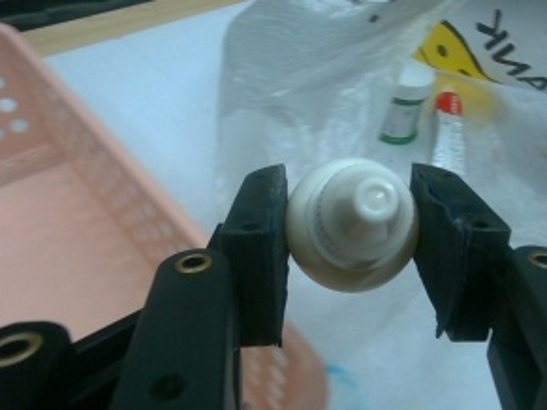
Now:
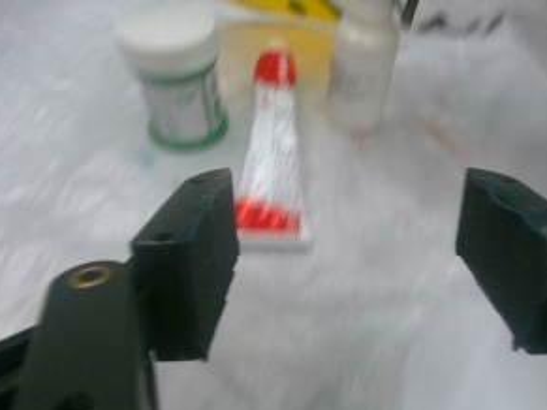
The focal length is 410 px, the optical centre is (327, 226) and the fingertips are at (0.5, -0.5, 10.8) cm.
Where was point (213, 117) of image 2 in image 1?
[413, 127]
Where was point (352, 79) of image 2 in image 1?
[495, 116]
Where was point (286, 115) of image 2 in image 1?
[458, 132]
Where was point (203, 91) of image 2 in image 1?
[416, 111]
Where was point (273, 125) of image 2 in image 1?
[451, 136]
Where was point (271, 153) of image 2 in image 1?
[450, 152]
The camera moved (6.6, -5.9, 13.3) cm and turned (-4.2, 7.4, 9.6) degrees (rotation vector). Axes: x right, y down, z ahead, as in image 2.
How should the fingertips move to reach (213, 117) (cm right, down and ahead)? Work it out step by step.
Match in image 1: (413, 127)
Lens distortion: small
Corrected for the turn = (413, 127) rotated by (4.2, -7.4, -9.6) degrees = (340, 88)
Parallax in x = 340 − 213 = 127 px
Pixels from centre = 340 − 327 = 13 px
Depth = (focal length × move right − pixels from centre × move ahead) / parallax = (410 × 6.6 − 13 × 13.3) / 127 = (2706 − 172.9) / 127 = 2533.1 / 127 = 19.9 cm
Right of the camera = (x − centre x) × depth / focal length = (213 − 327) × 19.9 / 410 = -5.5 cm
Down from the camera = (y − centre y) × depth / focal length = (117 − 226) × 19.9 / 410 = -5.3 cm
From the fingertips = (right, down, depth) − fingertips = (-5.5, -5.3, 19.9) − (0.5, -0.5, 10.8) = (-6.0, -4.8, 9.1) cm
Would the fingertips close on that exact spot? no
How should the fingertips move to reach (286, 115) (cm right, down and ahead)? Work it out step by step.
Match in image 1: (458, 132)
Lens distortion: small
Corrected for the turn = (458, 132) rotated by (4.2, -7.4, -9.6) degrees = (384, 87)
Parallax in x = 384 − 286 = 98 px
Pixels from centre = 384 − 327 = 57 px
Depth = (focal length × move right − pixels from centre × move ahead) / parallax = (410 × 6.6 − 57 × 13.3) / 98 = (2706 − 758.1) / 98 = 1947.9 / 98 = 19.9 cm
Right of the camera = (x − centre x) × depth / focal length = (286 − 327) × 19.9 / 410 = -2.0 cm
Down from the camera = (y − centre y) × depth / focal length = (115 − 226) × 19.9 / 410 = -5.4 cm
From the fingertips = (right, down, depth) − fingertips = (-2.0, -5.4, 19.9) − (0.5, -0.5, 10.8) = (-2.5, -4.9, 9.1) cm
Would the fingertips close on that exact spot? no
